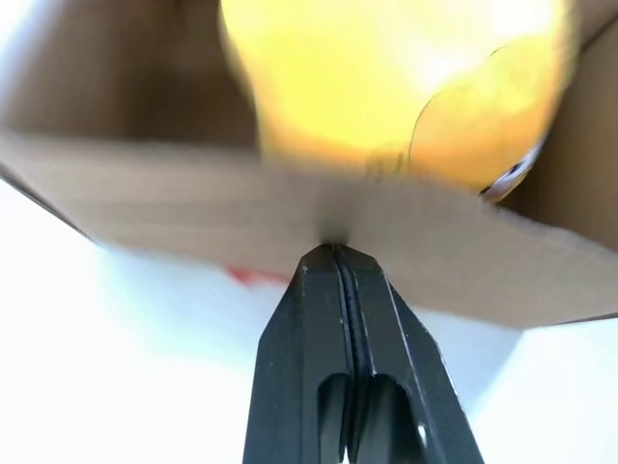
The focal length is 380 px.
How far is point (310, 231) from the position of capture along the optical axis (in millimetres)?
95

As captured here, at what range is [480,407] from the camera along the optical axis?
132 millimetres

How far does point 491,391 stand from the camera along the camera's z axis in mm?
134

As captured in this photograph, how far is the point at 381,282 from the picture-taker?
0.073 m

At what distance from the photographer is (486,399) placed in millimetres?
133
